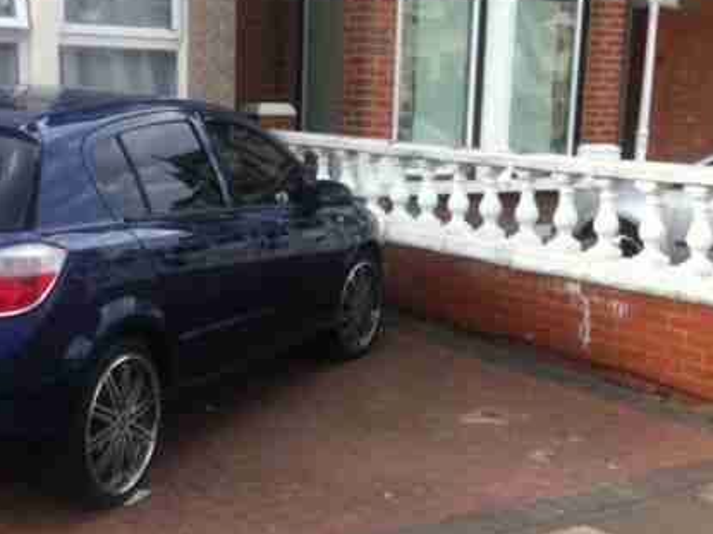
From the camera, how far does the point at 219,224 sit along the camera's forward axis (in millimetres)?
6032

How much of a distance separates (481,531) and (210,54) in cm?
544

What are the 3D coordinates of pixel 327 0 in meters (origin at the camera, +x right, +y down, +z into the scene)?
(-0.26, -2.33, 11.44)

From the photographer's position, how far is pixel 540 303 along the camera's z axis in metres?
8.15

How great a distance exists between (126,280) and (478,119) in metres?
7.13

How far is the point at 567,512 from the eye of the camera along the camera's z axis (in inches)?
221

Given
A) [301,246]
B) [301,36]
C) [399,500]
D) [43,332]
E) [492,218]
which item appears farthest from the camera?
[301,36]

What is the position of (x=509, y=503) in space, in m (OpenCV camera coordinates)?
(0.67, 1.04, 5.66)

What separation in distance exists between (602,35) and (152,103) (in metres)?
7.33

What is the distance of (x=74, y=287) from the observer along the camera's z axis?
484 centimetres

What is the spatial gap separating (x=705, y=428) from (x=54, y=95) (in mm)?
3803

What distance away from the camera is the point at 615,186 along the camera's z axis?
8.45 m

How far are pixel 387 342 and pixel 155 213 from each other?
323cm

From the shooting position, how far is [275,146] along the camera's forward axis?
23.4 ft

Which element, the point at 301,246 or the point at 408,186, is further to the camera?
the point at 408,186

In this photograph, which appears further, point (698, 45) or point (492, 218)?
point (698, 45)

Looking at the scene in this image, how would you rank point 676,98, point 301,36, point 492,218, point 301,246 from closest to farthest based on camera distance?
point 301,246, point 492,218, point 301,36, point 676,98

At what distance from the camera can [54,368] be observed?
4.76 metres

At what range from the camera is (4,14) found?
8.87 m

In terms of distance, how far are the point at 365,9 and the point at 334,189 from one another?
360 centimetres

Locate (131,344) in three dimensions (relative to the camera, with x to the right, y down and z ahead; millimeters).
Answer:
(-932, 320, 5296)

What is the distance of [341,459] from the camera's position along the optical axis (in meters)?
6.13

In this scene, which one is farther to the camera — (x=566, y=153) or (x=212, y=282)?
(x=566, y=153)
